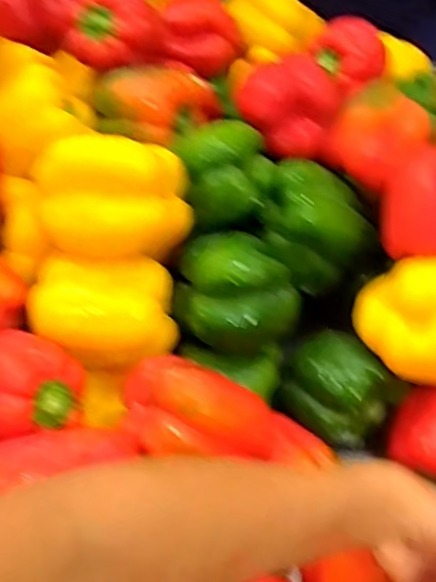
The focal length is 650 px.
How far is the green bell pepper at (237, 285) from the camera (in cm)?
51.2
